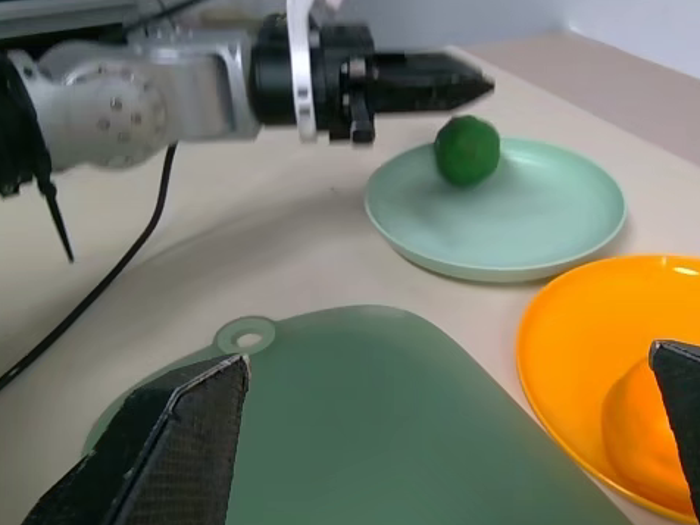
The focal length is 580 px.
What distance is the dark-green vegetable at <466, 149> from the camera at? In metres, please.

approx. 0.446 m

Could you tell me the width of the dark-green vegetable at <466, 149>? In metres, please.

approx. 0.055 m

